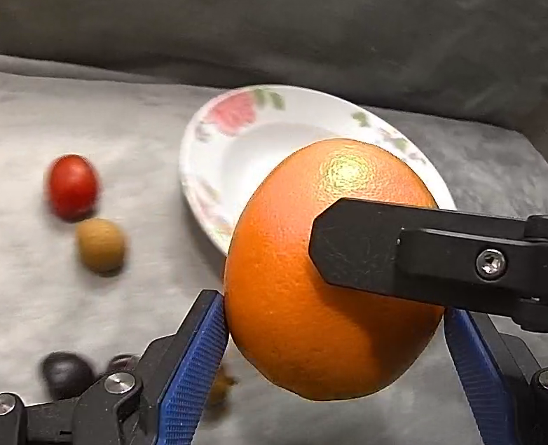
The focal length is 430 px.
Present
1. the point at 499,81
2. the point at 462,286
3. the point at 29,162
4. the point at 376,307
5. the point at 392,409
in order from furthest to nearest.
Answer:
the point at 499,81 → the point at 29,162 → the point at 392,409 → the point at 376,307 → the point at 462,286

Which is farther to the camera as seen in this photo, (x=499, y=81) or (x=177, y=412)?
(x=499, y=81)

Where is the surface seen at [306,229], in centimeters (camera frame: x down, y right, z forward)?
(0.2, 0.8, 10.4)

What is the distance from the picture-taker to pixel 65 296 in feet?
0.629

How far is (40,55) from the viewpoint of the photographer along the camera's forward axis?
282mm

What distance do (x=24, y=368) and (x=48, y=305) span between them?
0.114 ft

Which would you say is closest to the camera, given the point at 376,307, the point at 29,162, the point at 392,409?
the point at 376,307

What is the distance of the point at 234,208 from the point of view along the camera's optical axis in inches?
9.56

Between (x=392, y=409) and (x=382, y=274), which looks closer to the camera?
(x=382, y=274)

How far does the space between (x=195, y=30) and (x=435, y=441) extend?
1.003 feet

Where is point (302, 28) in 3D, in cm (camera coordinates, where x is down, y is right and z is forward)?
(-15.1, 1.9, 31.2)

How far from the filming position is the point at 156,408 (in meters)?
0.076

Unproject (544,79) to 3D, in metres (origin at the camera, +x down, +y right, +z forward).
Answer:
(-0.163, 0.311, 0.407)

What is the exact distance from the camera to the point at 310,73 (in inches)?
13.85

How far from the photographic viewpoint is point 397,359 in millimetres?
102

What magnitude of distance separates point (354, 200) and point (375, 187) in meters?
0.025

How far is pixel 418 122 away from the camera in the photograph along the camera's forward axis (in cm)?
39.4

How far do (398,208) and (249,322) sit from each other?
49 millimetres

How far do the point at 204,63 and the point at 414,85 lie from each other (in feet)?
0.670

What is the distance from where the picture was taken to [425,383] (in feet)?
0.697

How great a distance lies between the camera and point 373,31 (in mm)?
330

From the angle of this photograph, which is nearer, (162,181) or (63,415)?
(63,415)

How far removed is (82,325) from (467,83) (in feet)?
1.334
